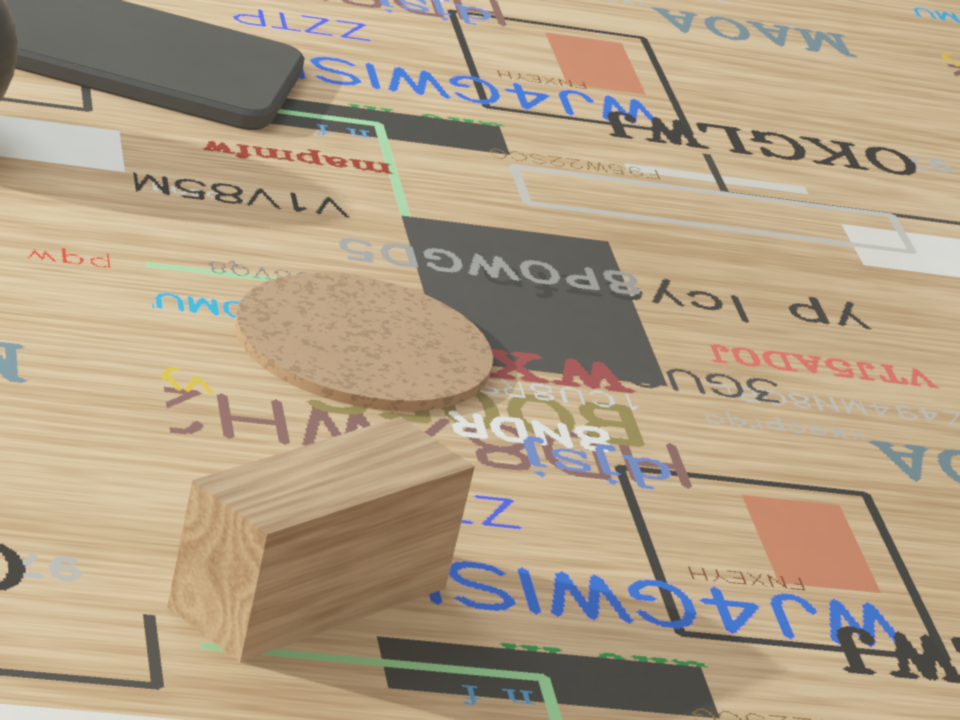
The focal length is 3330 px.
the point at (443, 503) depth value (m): 0.956
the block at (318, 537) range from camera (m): 0.919
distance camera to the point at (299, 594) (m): 0.925
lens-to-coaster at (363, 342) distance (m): 1.096
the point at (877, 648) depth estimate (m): 1.000
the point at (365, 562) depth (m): 0.941
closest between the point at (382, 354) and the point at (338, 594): point at (338, 594)
